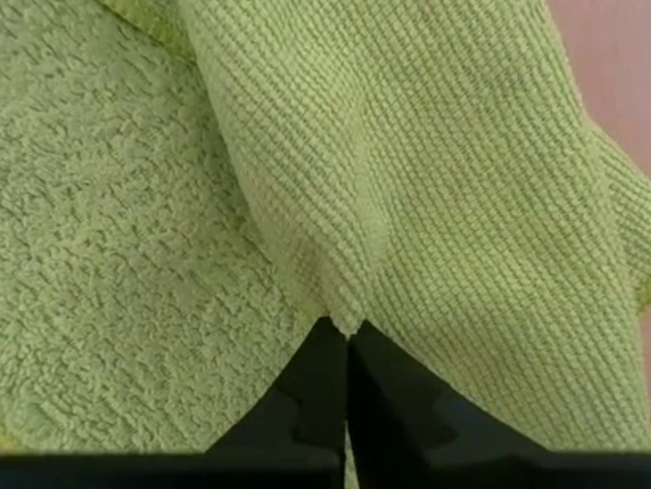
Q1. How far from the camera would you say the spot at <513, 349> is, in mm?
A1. 115

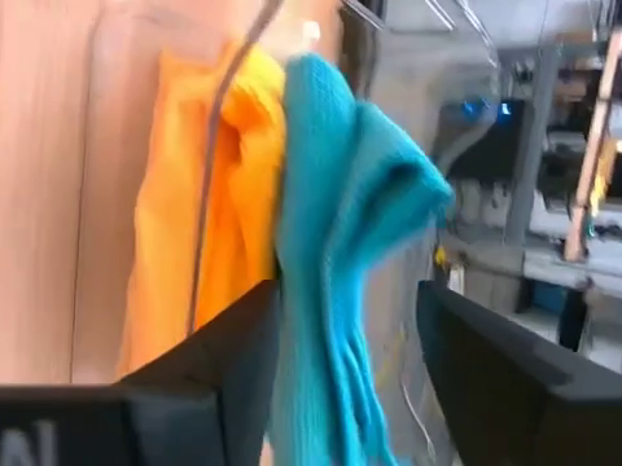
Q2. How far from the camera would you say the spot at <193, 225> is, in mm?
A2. 133

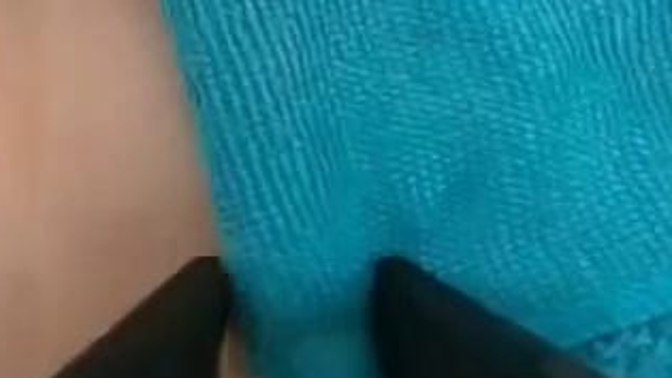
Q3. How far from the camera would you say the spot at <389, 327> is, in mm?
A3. 101

